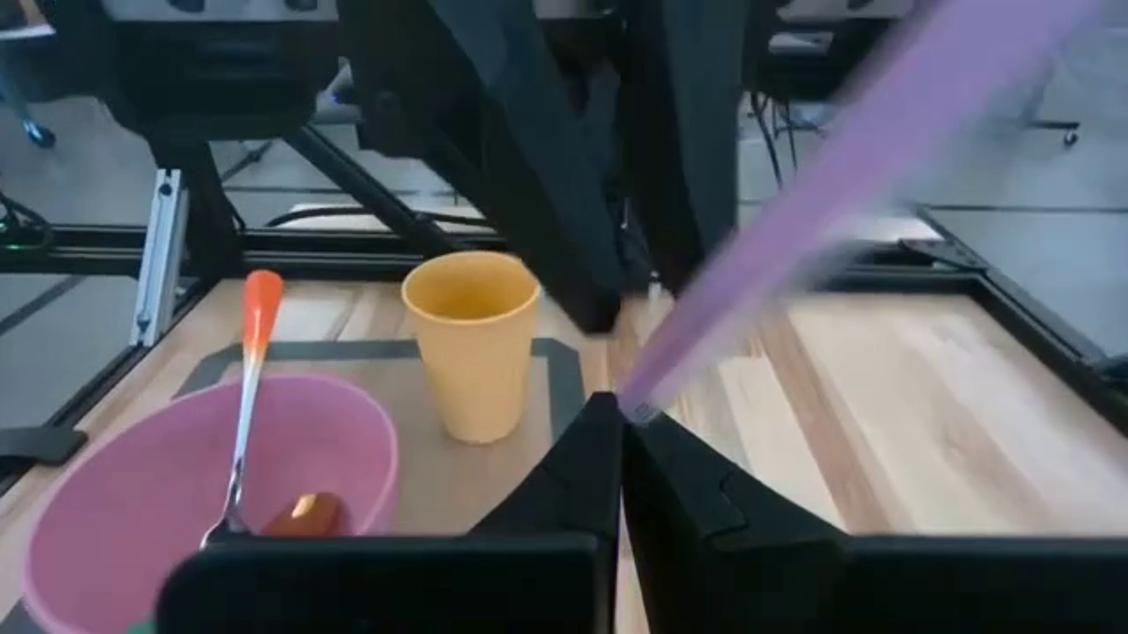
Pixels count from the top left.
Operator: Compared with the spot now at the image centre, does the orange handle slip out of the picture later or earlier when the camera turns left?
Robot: Later.
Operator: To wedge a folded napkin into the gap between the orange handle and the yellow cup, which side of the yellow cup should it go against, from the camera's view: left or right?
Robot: Left.
